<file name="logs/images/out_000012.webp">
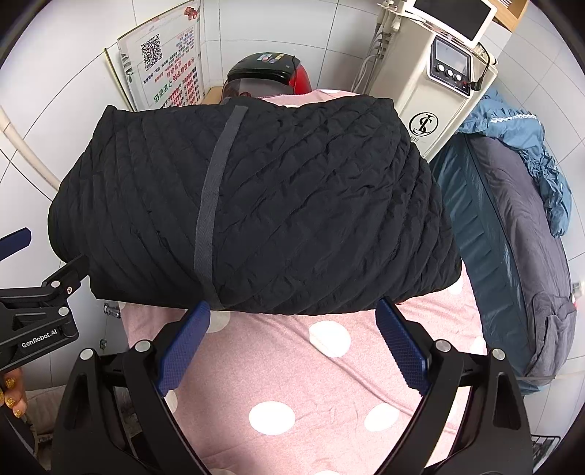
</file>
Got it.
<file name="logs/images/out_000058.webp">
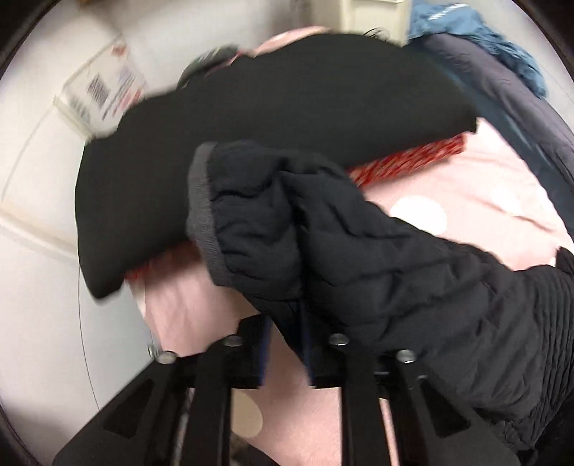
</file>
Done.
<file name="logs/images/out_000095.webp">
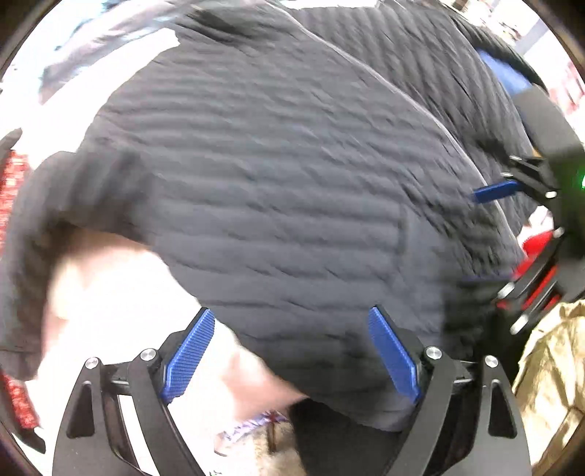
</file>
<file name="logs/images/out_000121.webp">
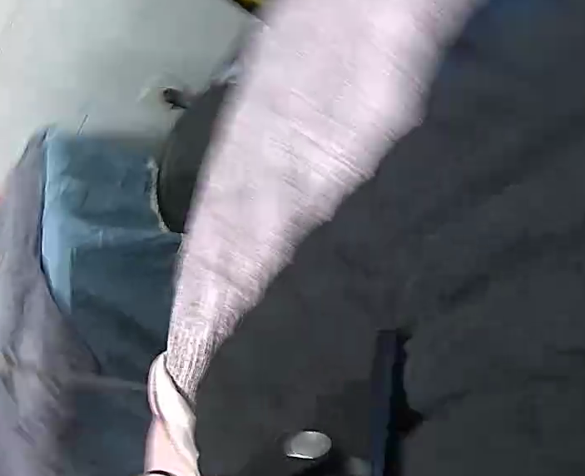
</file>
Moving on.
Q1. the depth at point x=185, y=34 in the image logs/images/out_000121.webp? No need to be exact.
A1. The z-distance from the camera to point x=185, y=34 in the image logs/images/out_000121.webp is 1200 mm.

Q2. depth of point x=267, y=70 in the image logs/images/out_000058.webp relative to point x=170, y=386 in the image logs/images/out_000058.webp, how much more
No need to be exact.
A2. Depth-wise, point x=267, y=70 in the image logs/images/out_000058.webp exceeds point x=170, y=386 in the image logs/images/out_000058.webp by 166 mm.

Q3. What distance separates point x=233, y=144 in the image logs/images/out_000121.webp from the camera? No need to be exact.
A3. The image puts point x=233, y=144 in the image logs/images/out_000121.webp at a depth of 405 mm.

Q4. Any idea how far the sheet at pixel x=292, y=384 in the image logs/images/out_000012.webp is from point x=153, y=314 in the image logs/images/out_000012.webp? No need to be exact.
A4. From the sheet at pixel x=292, y=384 in the image logs/images/out_000012.webp to point x=153, y=314 in the image logs/images/out_000012.webp it is 215 mm.

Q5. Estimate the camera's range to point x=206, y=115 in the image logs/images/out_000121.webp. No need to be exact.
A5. The distance between the lens and point x=206, y=115 in the image logs/images/out_000121.webp is 1072 mm.

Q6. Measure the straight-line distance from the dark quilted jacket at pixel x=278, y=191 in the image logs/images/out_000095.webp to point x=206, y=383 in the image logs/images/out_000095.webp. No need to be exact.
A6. In the real scene, the dark quilted jacket at pixel x=278, y=191 in the image logs/images/out_000095.webp and point x=206, y=383 in the image logs/images/out_000095.webp are separated by 162 mm, point to point.

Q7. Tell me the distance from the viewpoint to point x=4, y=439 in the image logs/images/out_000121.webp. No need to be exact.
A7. The distance from the camera to point x=4, y=439 in the image logs/images/out_000121.webp is 1017 mm.

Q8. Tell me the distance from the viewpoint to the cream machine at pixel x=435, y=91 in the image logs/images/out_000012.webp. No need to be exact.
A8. The distance between the lens and the cream machine at pixel x=435, y=91 in the image logs/images/out_000012.webp is 509 mm.

